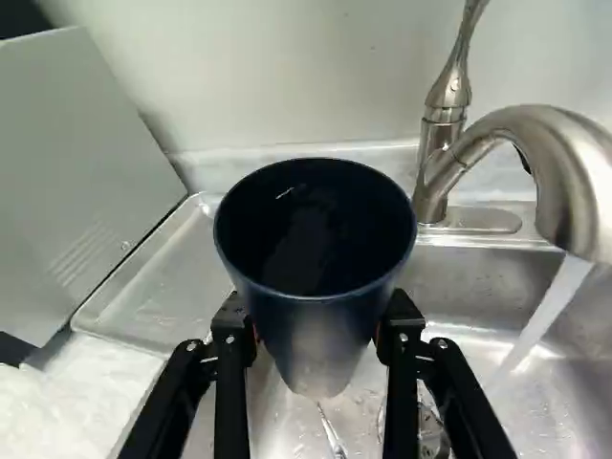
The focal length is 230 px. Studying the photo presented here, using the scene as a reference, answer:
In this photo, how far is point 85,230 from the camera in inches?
12.67

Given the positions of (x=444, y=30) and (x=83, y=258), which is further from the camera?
(x=83, y=258)

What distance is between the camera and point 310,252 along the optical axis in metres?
0.16

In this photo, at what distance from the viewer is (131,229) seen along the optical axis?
1.269 ft

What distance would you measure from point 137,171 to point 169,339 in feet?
0.95

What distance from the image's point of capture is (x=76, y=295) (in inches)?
12.57

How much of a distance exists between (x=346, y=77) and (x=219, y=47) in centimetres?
20.6

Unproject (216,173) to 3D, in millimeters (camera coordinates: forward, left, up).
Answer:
(500, 215, 144)

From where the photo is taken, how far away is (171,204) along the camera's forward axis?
46.5cm

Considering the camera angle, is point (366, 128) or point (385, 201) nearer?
point (385, 201)

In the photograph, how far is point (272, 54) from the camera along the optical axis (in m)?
0.35

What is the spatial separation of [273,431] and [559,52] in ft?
2.22

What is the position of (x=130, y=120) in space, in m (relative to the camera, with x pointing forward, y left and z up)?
(0.375, 0.307, 0.199)

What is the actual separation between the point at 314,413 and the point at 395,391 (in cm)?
37.1

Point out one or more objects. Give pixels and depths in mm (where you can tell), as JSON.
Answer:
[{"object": "tray", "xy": [163, 297], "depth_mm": 353}, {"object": "faucet", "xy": [565, 159], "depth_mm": 117}, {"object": "cup", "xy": [316, 297]}]

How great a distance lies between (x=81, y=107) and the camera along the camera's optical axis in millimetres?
308

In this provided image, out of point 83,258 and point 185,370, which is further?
point 83,258

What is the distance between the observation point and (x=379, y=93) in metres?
0.35
